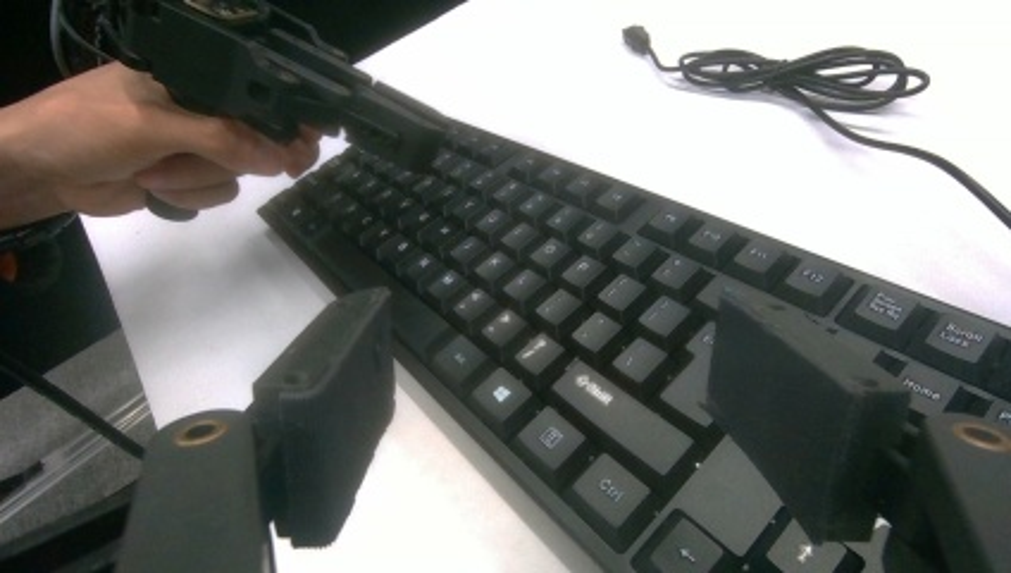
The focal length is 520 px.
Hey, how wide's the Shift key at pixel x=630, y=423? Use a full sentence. Measured across, the Shift key at pixel x=630, y=423 comes to 1.5 centimeters.
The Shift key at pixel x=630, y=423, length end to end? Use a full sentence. At full length, the Shift key at pixel x=630, y=423 measures close to 4.4 centimeters.
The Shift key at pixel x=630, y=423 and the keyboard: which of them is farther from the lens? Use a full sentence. Of the Shift key at pixel x=630, y=423 and the keyboard, the one with the larger depth is the keyboard.
